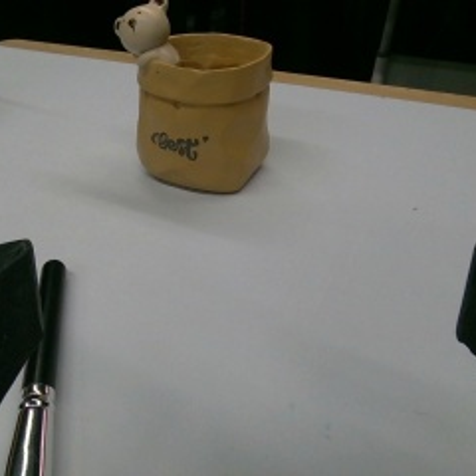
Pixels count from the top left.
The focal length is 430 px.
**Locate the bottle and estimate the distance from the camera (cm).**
I can't find the bottle in this picture.

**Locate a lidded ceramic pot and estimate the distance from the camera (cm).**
I can't spot any lidded ceramic pot.

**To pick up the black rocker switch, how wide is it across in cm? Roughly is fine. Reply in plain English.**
I can't spot any black rocker switch.

**Point to a tan pot, then give the depth in cm.**
<205, 114>, 24 cm

